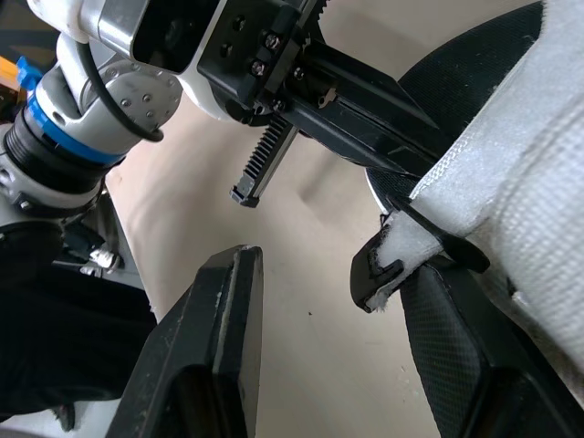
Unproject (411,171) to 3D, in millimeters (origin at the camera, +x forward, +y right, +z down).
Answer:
(110, 36, -15)

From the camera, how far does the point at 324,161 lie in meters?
0.18

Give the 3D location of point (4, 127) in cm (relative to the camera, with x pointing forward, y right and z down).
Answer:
(21.5, -17.7, -5.7)

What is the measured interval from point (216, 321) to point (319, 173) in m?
0.12

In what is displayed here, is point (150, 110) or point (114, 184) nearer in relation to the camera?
point (150, 110)

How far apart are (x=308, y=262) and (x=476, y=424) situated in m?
0.11

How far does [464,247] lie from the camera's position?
7.2cm

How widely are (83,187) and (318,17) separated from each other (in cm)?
18.0

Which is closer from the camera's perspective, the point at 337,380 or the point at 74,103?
the point at 337,380

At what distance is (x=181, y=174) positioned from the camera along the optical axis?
0.925 feet

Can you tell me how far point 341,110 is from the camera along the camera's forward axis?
121 mm

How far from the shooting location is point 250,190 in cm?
16.8

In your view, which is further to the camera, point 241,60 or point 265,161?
point 265,161

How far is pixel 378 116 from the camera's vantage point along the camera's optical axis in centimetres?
11.6

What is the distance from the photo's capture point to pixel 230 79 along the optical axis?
0.12 m

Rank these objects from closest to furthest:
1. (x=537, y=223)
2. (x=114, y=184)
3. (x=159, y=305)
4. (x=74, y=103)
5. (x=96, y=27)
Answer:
(x=537, y=223) → (x=96, y=27) → (x=74, y=103) → (x=159, y=305) → (x=114, y=184)

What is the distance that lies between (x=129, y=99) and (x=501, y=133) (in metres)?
0.18

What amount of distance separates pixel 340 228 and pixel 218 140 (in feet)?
0.44

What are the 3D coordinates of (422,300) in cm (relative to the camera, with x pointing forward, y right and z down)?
(7.8, 2.8, 1.8)

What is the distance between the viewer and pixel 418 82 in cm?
13.2

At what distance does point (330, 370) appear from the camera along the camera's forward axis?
143mm

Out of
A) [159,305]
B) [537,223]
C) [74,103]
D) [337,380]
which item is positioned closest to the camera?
[537,223]

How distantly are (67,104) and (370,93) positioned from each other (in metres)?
0.16
